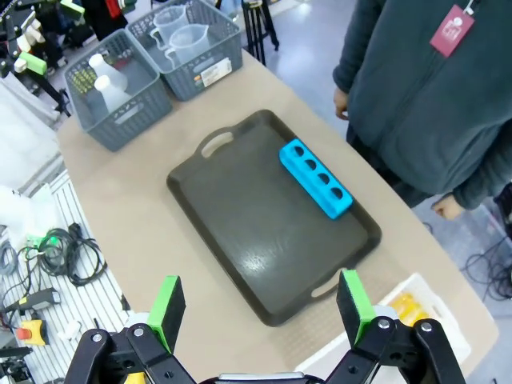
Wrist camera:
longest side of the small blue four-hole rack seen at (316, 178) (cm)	18
